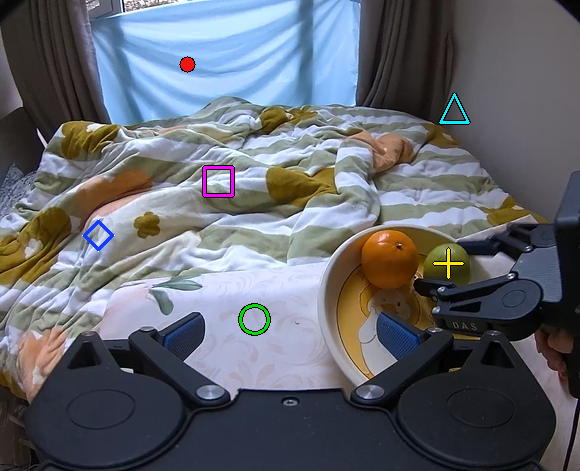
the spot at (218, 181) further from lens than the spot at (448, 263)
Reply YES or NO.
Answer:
YES.
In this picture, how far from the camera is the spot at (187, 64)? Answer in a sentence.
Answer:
The spot at (187, 64) is at a depth of 1.003 m.
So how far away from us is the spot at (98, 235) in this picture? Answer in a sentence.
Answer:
The spot at (98, 235) appears at a camera distance of 0.535 m.
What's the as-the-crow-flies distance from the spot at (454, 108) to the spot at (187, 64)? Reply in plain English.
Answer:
Straight-line distance, the spot at (454, 108) to the spot at (187, 64): 1.297 m.
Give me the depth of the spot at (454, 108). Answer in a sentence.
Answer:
The distance from the camera to the spot at (454, 108) is 0.977 m.
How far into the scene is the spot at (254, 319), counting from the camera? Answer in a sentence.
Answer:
From the lens, the spot at (254, 319) is about 0.249 m away.
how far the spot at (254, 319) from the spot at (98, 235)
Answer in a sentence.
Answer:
The segment joining the spot at (254, 319) and the spot at (98, 235) has a length of 0.529 m.
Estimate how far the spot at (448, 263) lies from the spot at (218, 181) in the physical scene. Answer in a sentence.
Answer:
A straight line from the spot at (218, 181) to the spot at (448, 263) would be 0.557 m long.
